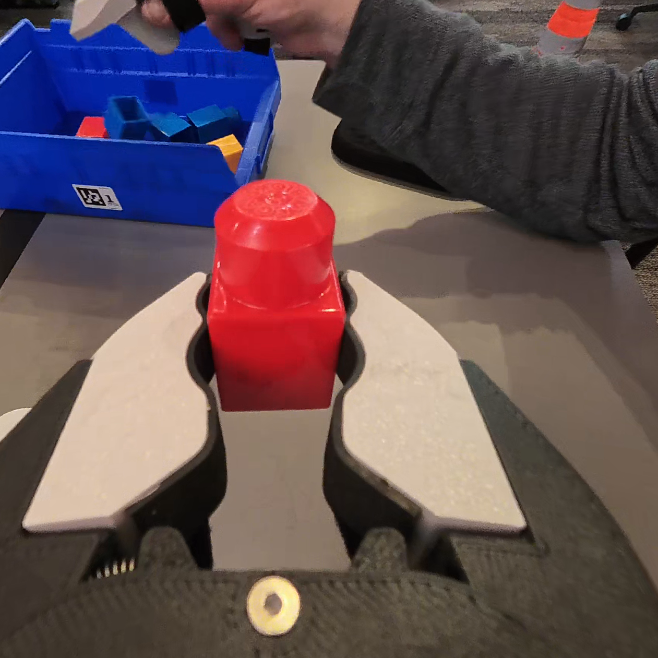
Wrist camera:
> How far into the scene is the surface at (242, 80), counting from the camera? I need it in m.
Estimated at 0.461m.
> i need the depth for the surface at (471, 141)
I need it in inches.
Around 13.9in.
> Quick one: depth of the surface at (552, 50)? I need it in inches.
The surface at (552, 50) sits about 48.6in away.
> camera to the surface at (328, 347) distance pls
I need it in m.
Maybe 0.103m.
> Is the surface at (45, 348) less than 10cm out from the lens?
no
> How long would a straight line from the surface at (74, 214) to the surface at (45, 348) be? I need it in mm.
That's roughly 162mm.
